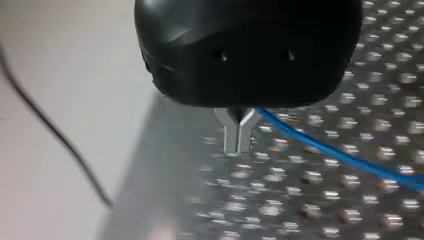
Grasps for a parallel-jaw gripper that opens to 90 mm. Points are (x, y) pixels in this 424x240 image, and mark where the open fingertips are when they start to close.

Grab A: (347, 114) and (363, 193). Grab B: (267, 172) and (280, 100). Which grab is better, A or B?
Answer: B

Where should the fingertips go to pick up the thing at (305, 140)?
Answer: [[273, 174], [276, 97]]

